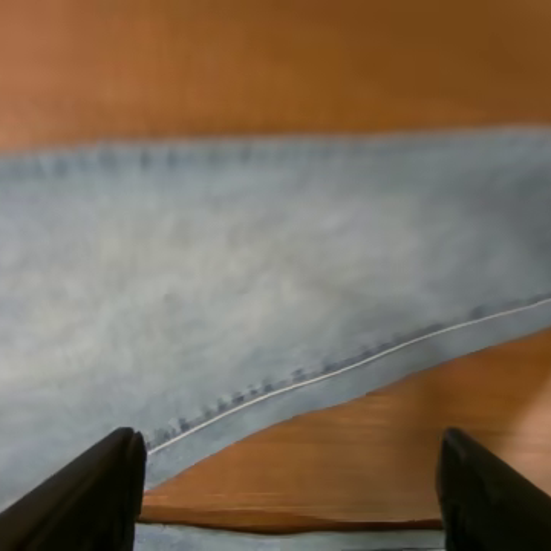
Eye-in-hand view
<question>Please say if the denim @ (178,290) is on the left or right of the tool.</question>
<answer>left</answer>
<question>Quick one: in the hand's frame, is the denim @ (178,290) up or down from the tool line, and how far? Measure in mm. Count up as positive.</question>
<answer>-72</answer>
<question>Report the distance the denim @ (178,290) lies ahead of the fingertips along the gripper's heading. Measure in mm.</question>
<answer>204</answer>
